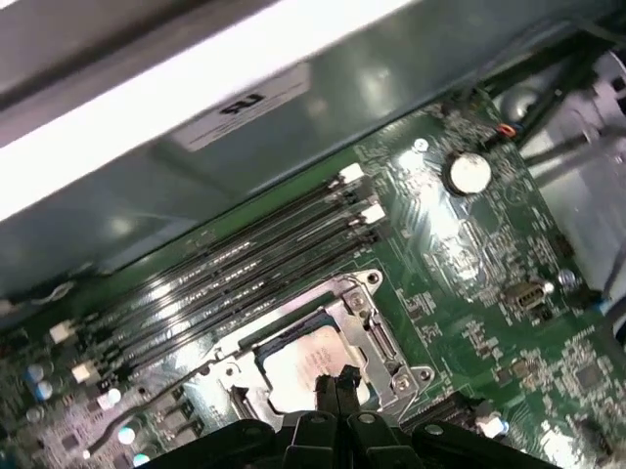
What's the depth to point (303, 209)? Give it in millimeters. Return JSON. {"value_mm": 189}
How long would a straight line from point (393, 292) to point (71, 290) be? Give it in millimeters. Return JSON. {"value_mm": 158}
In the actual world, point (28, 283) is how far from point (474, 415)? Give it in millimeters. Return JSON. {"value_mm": 201}
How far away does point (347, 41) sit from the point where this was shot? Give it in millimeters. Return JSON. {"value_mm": 75}
